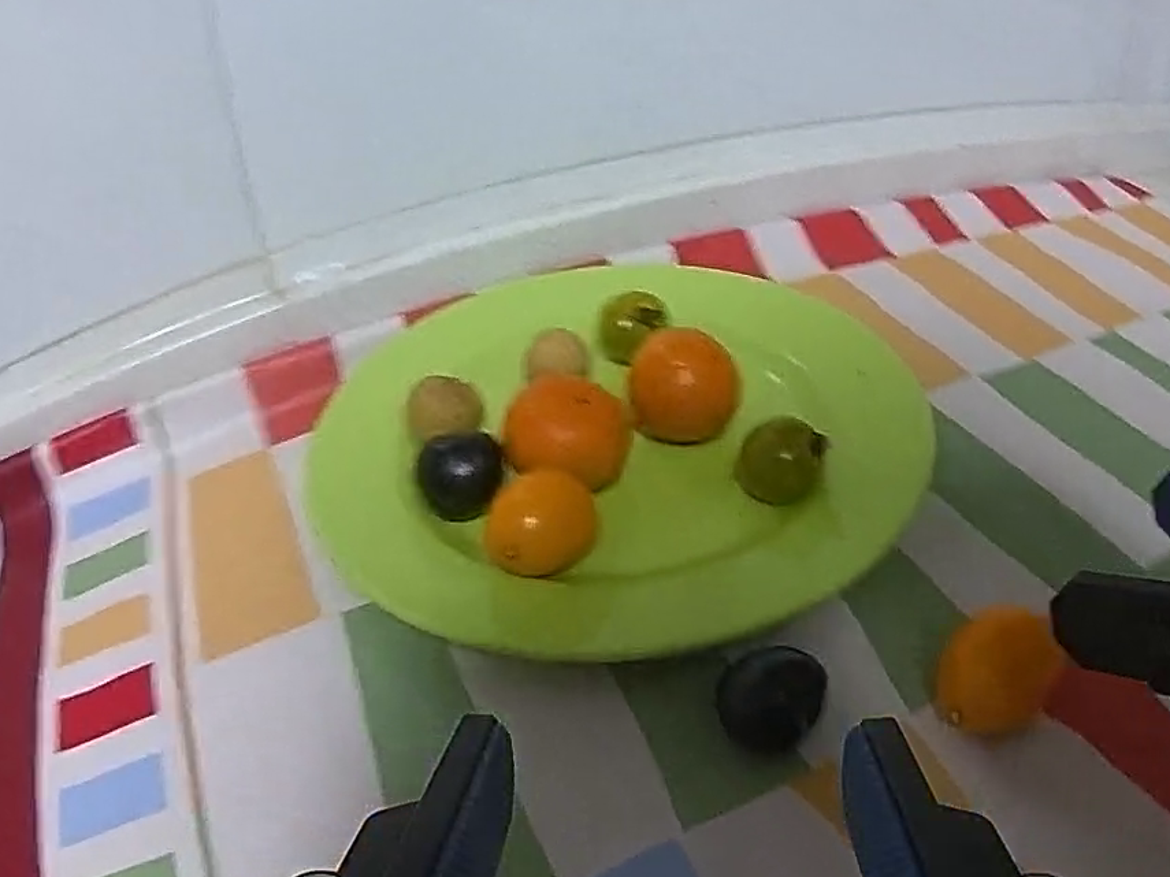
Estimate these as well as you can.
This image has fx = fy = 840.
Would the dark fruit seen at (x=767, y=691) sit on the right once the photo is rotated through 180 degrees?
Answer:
No.
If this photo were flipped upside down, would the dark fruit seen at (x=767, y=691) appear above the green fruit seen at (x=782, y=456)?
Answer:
Yes.
